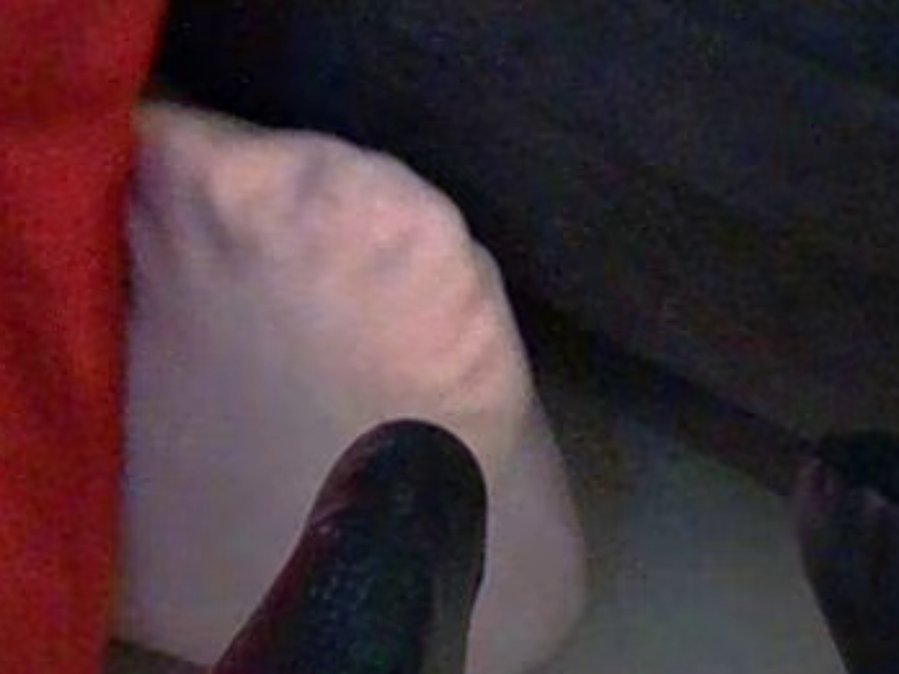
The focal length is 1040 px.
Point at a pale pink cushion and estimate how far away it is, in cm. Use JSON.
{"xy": [306, 362], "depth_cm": 24.9}
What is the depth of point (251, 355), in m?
0.249
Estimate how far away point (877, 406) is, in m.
0.271
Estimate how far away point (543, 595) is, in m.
0.353
